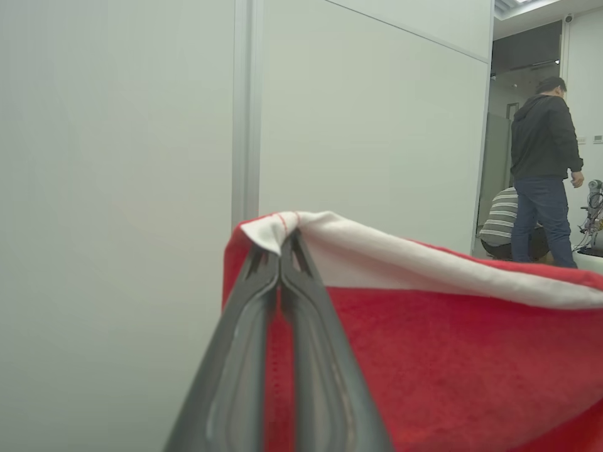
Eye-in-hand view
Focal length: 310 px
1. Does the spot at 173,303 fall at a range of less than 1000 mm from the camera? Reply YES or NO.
YES.
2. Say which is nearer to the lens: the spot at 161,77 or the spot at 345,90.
The spot at 161,77.
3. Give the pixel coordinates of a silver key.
Not in the image.
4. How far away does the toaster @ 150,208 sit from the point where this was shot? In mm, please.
Can't see any toaster.
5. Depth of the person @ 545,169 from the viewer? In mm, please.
1952 mm.
